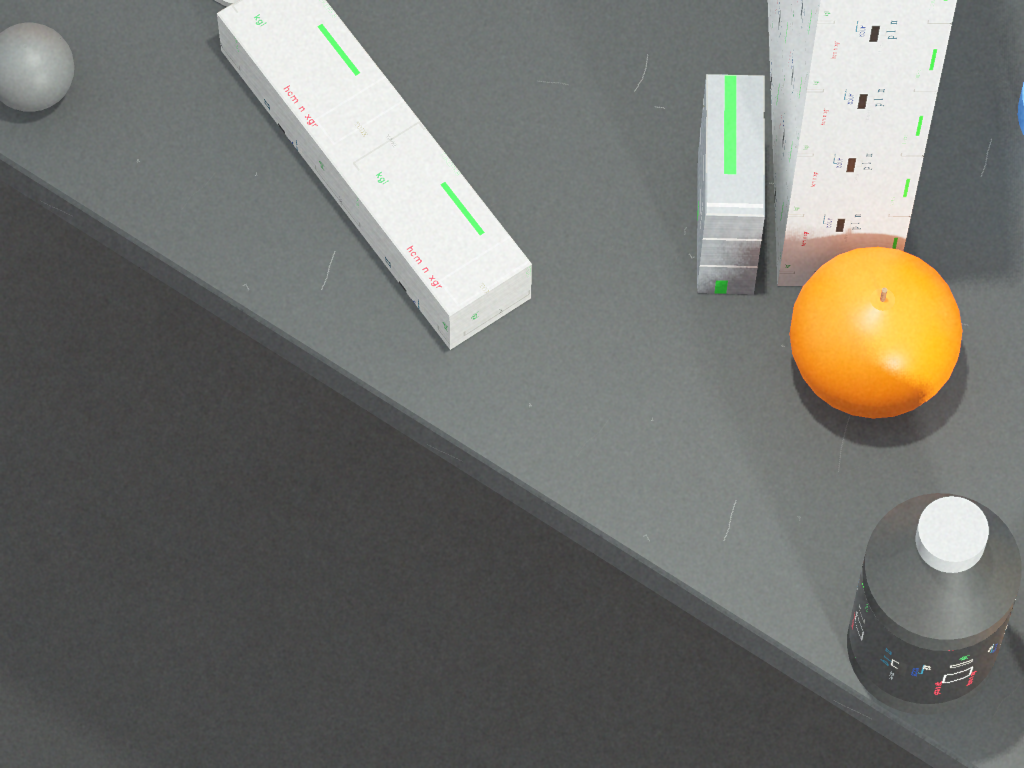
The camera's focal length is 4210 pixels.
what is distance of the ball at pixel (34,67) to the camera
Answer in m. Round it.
2.0 meters
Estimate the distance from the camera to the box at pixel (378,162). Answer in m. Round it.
2.0 meters
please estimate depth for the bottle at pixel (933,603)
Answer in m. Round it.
1.8 meters
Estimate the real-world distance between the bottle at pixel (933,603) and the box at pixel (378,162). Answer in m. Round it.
0.4 meters
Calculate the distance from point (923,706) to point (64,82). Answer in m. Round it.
0.5 meters
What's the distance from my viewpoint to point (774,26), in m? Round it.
2.0 meters
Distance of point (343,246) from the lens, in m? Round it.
2.0 meters
